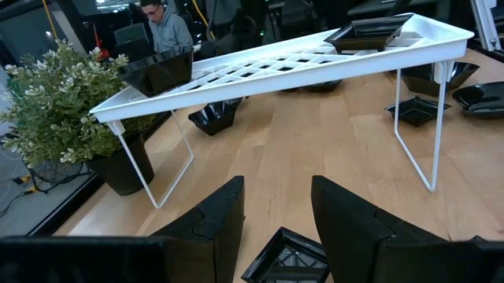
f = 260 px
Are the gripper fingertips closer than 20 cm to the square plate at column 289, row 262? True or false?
true
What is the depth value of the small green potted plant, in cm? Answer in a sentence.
Along the camera's viewing axis, the small green potted plant is 28.2 cm out.
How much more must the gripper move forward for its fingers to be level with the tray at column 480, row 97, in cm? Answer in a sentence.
Counting only the direction the gripper points, the tray at column 480, row 97 is ahead of the jaw tips by 24.2 cm.
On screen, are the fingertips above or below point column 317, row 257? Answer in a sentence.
In the frame, the fingertips are above point column 317, row 257.
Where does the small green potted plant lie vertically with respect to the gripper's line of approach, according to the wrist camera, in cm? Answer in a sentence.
The gripper's vertical error to the small green potted plant, expressed in its own frame, is 2.1 cm up.
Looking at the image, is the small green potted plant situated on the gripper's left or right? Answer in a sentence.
To bring the tool in line with the small green potted plant, nudge it left.
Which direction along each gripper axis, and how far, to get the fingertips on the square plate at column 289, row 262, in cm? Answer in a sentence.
The hand-frame displacement from the fingertips to the square plate at column 289, row 262 is 2.1 cm right, 12.1 cm down and 8.1 cm forward.
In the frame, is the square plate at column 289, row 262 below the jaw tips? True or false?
True.
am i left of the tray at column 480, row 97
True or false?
true
